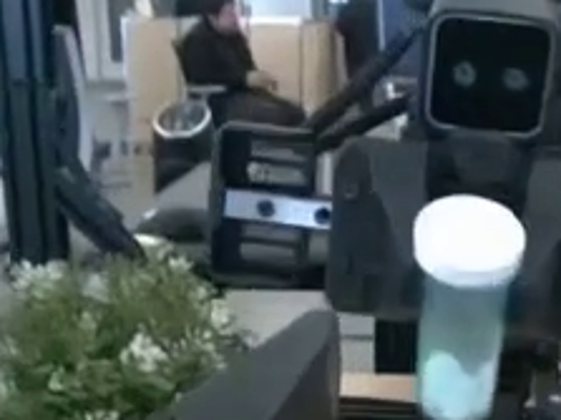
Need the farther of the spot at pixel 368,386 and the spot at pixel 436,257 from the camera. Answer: the spot at pixel 368,386
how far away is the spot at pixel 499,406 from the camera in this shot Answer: approx. 62.0 cm
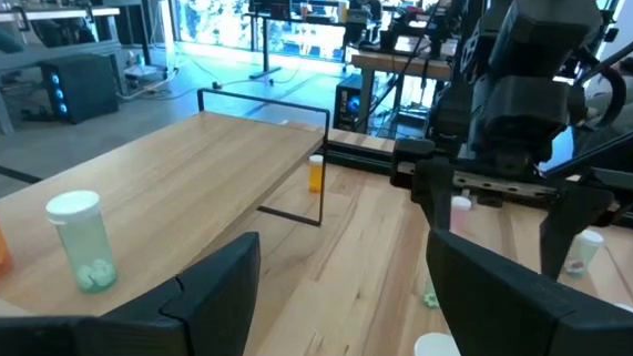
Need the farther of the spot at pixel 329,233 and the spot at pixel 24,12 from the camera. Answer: the spot at pixel 24,12
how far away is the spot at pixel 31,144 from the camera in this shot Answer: approx. 262.4 cm
